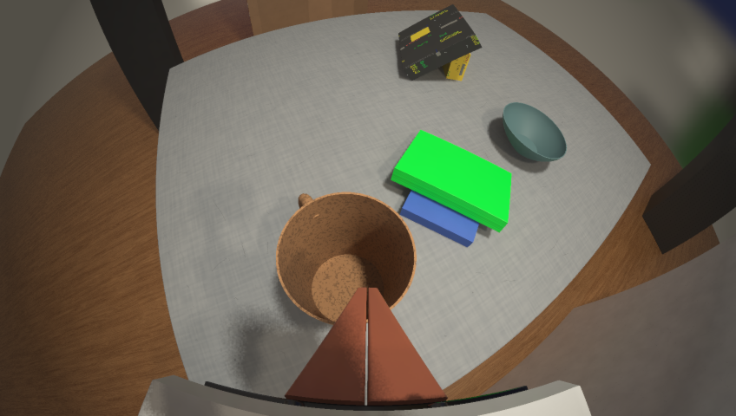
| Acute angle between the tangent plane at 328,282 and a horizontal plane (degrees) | 0 |
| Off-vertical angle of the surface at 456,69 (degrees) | 0 |
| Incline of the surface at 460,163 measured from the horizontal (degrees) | 12 |
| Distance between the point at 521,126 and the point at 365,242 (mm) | 368 |
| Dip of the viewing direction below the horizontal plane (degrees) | 61 |
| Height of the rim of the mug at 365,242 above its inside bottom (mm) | 116 |
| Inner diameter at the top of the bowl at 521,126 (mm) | 125 |
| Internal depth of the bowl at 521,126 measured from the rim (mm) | 45 |
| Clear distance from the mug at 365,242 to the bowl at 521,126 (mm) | 268 |
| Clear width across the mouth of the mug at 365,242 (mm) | 88 |
